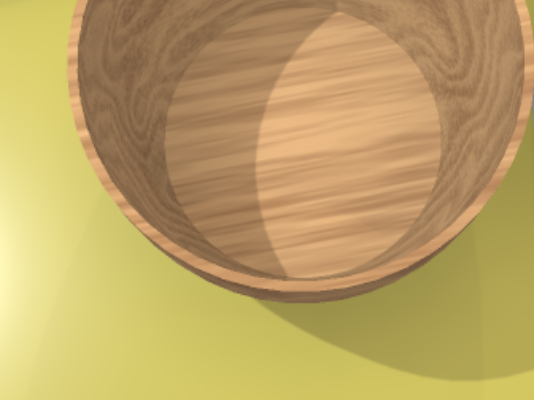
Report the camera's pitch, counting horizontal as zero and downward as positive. 80 degrees
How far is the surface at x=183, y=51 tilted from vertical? 17 degrees
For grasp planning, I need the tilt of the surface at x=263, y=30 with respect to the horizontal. 0 degrees
